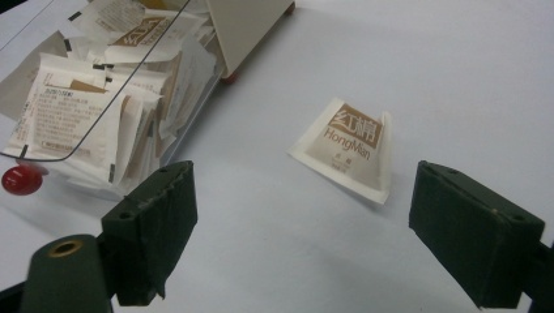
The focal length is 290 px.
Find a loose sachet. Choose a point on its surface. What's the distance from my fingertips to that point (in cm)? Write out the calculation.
Where the fingertips would meet: at (299, 172), depth ≈ 11.2 cm
Loose sachet: at (346, 148), depth ≈ 16.7 cm
Ahead = object depth − fingertip depth = 16.7 − 11.2 = 5.5 cm
Right of the fingertips ≈ 3.3 cm
Down from the fingertips ≈ -1.1 cm
Straight-line distance = √(ahead² + right² + down²) = √(5.5² + 3.3² + (-1.1)²) = 6.5 cm
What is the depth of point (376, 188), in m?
0.152
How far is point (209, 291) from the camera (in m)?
0.140
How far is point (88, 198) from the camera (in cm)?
18.4
